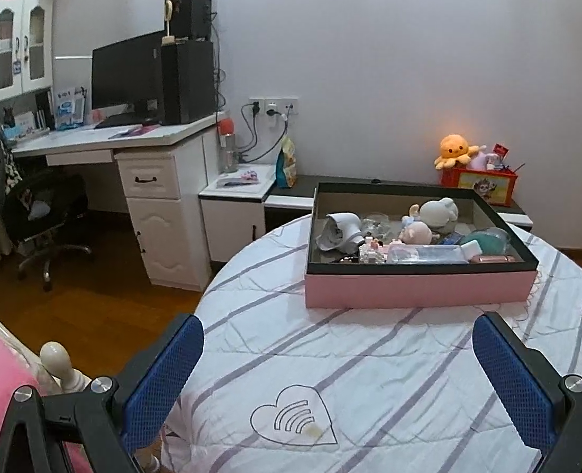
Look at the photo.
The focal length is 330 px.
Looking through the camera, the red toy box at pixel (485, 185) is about 49.0 in away.
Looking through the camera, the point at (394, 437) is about 8.3 in away.
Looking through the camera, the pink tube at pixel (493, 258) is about 13.2 in away.
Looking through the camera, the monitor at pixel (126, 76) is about 55.4 in away.
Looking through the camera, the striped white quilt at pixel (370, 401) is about 9.6 in away.
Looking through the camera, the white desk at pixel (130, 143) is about 45.5 in away.
